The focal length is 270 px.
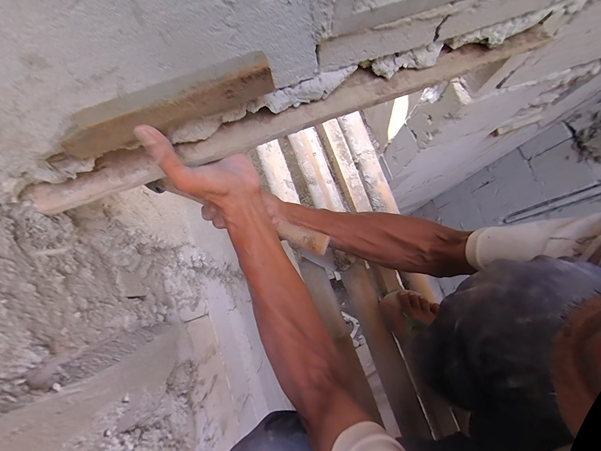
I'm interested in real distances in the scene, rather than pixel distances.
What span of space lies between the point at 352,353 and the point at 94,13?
64.6 centimetres

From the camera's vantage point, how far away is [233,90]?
266 millimetres

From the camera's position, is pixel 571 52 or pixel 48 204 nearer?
pixel 48 204

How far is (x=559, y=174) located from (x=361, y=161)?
0.901 meters

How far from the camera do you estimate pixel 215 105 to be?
27.9cm

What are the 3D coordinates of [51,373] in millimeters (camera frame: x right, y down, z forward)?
(-282, 168, 307)

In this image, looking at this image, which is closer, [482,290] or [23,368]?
[482,290]

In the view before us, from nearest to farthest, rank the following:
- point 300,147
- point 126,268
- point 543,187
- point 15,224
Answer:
point 15,224
point 126,268
point 300,147
point 543,187

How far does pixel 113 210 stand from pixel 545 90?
0.944 m

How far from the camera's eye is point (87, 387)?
32.7 cm

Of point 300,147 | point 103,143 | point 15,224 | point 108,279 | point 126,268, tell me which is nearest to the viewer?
point 103,143

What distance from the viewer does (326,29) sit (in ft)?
0.856

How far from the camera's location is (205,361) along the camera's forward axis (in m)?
0.696

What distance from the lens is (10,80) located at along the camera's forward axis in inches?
8.22

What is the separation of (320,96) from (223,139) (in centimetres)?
13.5

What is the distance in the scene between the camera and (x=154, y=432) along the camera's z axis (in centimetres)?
43.0

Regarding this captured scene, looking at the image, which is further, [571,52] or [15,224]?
[571,52]

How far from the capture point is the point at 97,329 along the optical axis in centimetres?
39.4

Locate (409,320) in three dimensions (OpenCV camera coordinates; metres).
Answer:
(0.224, 0.196, 0.557)

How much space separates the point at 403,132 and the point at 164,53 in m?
0.686

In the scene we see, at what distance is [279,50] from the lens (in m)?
0.266

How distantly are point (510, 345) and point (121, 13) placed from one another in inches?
14.51

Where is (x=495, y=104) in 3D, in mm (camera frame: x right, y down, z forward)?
(425, -263, 591)
